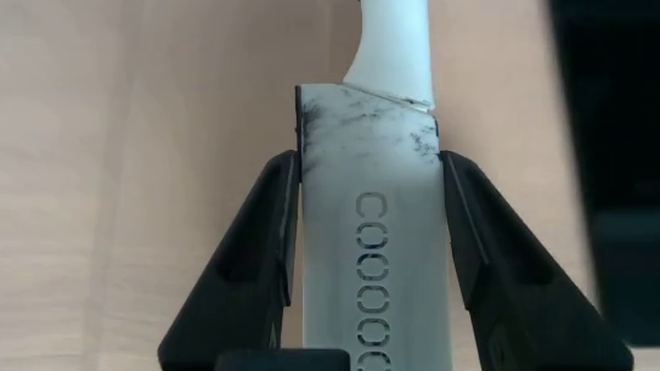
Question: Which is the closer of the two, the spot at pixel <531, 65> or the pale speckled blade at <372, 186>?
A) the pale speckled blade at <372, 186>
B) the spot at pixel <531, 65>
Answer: A

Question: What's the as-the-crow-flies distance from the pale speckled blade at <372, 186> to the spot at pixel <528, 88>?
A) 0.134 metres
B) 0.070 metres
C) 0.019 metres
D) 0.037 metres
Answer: A

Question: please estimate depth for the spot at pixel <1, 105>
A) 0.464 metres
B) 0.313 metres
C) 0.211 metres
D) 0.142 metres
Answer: C

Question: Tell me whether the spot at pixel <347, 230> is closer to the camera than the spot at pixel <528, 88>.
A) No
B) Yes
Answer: B

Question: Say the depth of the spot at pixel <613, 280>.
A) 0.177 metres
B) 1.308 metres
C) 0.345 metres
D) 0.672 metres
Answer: A

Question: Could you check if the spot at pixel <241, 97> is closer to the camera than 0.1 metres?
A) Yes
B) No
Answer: B

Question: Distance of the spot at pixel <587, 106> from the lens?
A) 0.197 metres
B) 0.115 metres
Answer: A

